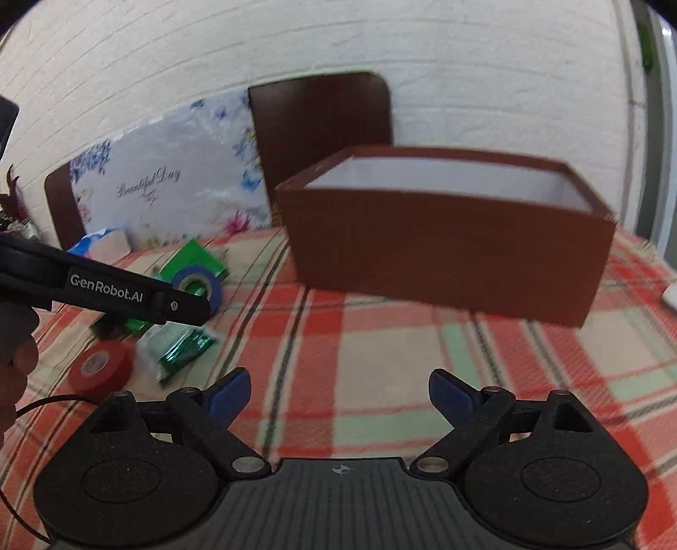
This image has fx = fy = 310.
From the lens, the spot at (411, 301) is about 282 millimeters away.
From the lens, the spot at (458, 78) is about 369 millimeters away.
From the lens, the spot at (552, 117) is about 368 millimeters away.
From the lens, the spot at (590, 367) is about 186 millimeters away.
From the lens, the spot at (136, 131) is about 434 millimeters away.
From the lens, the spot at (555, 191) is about 297 millimeters away.
